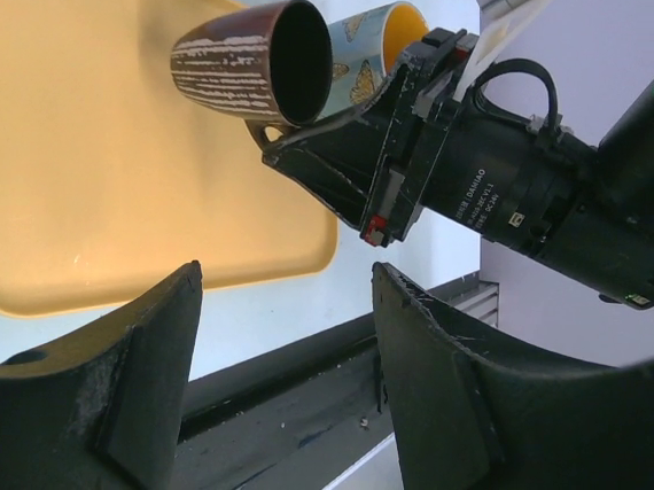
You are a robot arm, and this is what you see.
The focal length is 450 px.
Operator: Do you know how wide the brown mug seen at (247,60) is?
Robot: Around 2.3 in.
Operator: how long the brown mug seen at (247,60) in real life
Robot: Around 3.9 in.
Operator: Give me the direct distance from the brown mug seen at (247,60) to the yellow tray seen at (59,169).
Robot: Around 5.1 in.
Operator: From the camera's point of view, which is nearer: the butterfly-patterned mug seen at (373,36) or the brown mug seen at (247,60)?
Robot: The brown mug.
